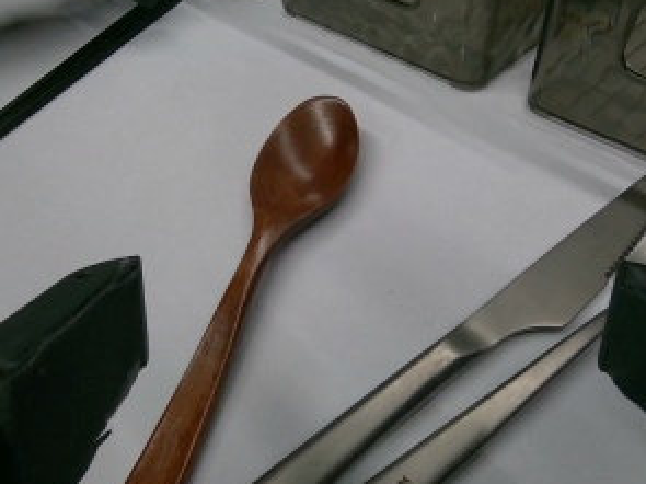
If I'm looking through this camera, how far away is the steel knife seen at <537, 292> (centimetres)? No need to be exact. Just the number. 15
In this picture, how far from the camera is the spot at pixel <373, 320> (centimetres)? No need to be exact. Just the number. 15
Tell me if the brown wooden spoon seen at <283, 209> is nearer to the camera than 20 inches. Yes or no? Yes.
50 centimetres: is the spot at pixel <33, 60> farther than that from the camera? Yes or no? No.
